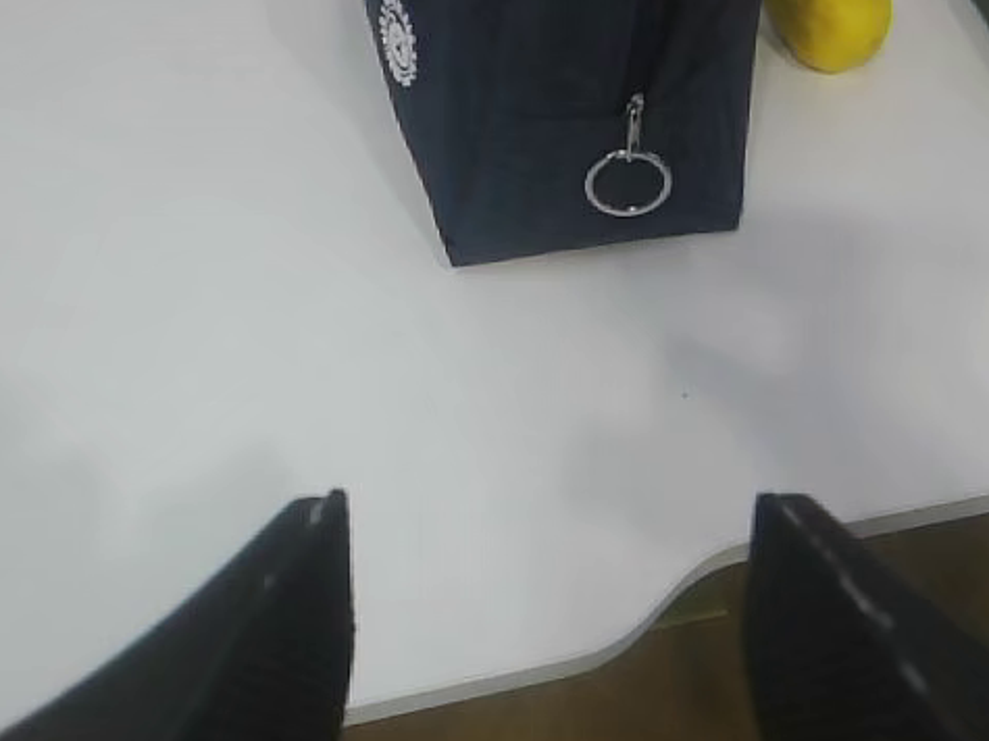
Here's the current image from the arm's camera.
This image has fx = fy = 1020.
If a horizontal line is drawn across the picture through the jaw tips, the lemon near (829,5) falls above it.
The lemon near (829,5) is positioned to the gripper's right.
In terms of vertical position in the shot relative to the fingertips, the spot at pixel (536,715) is further down.
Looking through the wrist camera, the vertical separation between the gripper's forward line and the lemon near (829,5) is 36 millimetres up.
